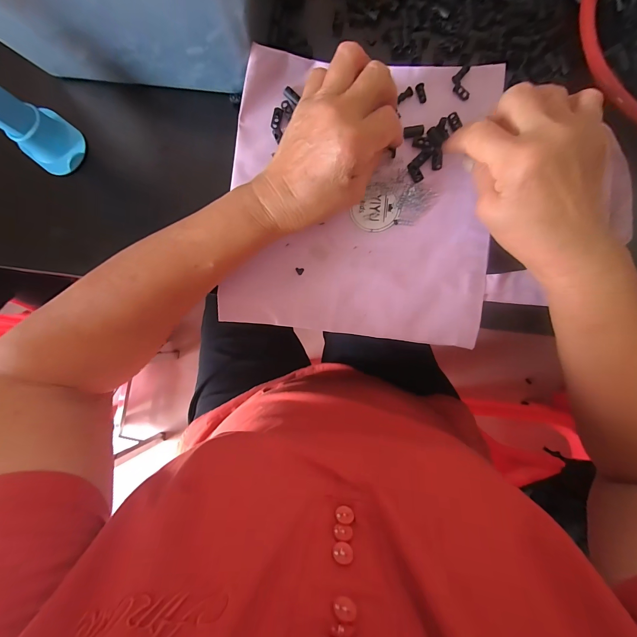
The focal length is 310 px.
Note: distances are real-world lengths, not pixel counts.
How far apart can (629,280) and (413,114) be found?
224 millimetres

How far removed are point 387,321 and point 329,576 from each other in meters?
0.191

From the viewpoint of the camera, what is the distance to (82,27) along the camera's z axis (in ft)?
0.900

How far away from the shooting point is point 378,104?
0.750ft

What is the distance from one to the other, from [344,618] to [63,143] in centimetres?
47.8

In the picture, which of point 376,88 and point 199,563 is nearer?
point 199,563

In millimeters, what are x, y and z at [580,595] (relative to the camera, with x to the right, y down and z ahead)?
(135, 143, 162)

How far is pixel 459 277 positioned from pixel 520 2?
0.262m

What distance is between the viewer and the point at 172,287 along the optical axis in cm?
23.6

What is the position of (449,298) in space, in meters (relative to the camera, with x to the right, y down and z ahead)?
(0.118, -0.018, 0.282)

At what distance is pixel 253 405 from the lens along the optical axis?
355 millimetres

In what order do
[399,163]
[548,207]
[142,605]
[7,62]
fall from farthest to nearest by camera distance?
[7,62]
[399,163]
[548,207]
[142,605]

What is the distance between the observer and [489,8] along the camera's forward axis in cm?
29.3

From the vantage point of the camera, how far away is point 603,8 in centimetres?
27.2

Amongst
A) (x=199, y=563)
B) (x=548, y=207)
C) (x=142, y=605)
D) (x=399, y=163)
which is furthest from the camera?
(x=399, y=163)

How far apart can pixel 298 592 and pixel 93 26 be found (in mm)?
450

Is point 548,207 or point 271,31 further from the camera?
point 271,31

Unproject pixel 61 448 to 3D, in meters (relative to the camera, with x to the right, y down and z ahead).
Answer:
(-0.177, 0.089, 0.216)

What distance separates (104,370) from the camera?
0.786 feet

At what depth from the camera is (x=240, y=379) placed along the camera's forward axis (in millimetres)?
490

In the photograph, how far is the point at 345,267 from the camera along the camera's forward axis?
0.295 m

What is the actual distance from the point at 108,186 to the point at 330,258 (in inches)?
12.90

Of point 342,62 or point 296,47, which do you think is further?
point 296,47
